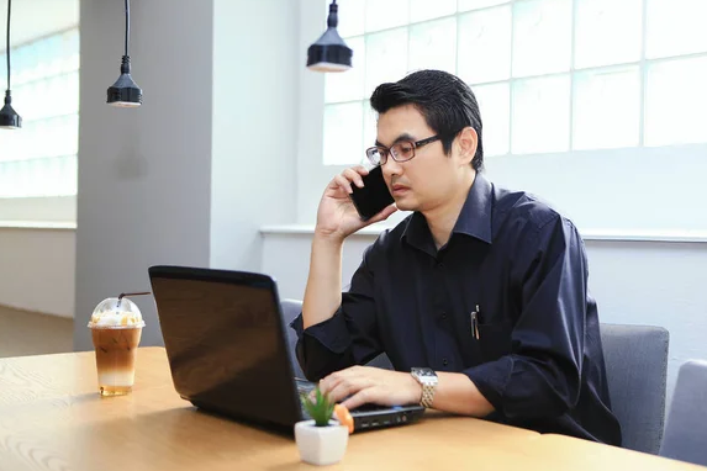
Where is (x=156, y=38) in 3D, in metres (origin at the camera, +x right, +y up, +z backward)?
(-0.86, 0.85, -3.60)

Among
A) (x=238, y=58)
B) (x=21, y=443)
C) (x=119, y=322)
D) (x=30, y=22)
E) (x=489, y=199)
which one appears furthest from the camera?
(x=30, y=22)

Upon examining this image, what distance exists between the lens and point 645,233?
7.13 feet

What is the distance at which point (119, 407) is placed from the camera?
1.49m

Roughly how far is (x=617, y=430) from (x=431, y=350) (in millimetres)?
422

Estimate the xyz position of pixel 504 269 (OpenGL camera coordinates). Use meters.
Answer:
(0.32, -0.07, -1.76)

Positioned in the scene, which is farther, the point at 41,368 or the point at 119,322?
the point at 41,368

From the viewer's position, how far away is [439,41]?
10.0 ft

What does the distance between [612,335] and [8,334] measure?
5.35 m

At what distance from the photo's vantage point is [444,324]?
1846 millimetres

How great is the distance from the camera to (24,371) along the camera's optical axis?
186 cm

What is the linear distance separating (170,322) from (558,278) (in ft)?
2.42

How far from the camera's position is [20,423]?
1.37 m

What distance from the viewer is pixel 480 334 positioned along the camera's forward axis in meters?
1.77

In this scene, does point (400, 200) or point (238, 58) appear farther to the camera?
point (238, 58)

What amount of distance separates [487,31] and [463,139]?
3.62ft

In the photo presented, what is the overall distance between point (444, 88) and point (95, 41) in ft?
8.89

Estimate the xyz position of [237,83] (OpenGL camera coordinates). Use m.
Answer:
(-0.47, 0.62, -3.40)

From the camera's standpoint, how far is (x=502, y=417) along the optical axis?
5.55 feet

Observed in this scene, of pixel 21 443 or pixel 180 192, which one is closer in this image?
pixel 21 443

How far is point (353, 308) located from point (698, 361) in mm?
839

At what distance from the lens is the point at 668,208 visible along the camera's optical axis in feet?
7.82

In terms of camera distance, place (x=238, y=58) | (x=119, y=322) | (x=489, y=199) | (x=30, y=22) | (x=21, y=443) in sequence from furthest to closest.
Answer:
(x=30, y=22)
(x=238, y=58)
(x=489, y=199)
(x=119, y=322)
(x=21, y=443)
